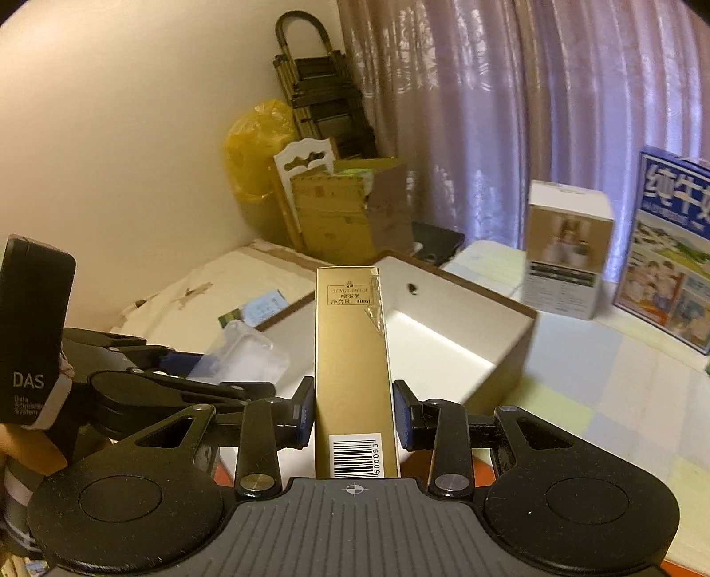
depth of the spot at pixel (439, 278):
1.4 feet
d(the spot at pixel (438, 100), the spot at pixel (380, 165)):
1.7 feet
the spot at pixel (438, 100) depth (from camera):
4.4 feet
